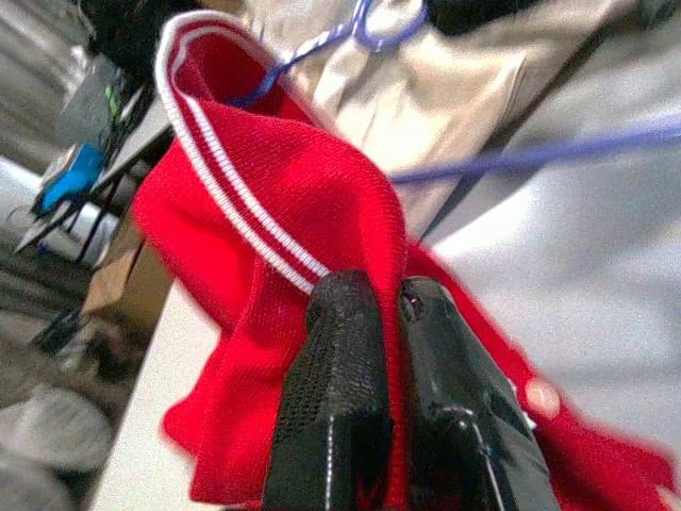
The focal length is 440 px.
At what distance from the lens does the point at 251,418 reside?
0.341 feet

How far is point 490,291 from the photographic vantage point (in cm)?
26.9

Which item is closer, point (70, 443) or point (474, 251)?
point (474, 251)

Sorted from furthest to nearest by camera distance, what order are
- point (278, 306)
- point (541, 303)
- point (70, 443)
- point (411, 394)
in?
point (70, 443) > point (541, 303) > point (278, 306) > point (411, 394)

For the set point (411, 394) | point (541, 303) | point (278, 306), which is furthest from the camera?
point (541, 303)

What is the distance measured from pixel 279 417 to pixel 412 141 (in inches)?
12.57

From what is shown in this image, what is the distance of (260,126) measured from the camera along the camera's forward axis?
105 millimetres

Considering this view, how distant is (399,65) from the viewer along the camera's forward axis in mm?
364

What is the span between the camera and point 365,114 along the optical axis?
15.30 inches

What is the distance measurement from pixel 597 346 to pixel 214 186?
0.206 metres

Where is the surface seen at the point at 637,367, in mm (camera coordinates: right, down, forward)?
(139, 53, 201)

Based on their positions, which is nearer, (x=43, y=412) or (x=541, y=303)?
(x=541, y=303)

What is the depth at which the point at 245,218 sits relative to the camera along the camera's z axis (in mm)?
98

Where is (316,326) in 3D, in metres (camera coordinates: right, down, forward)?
(-0.005, 0.012, 0.073)

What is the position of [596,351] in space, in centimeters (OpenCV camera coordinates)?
(12.7, 4.8, 21.5)

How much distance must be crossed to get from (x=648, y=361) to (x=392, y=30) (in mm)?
291

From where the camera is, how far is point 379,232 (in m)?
0.093

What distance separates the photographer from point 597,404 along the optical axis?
204mm

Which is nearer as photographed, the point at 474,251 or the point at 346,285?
the point at 346,285

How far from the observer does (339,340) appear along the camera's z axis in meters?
0.066

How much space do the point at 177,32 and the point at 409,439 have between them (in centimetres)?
12.7

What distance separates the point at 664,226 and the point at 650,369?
3.00 inches

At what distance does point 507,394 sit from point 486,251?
9.13 inches
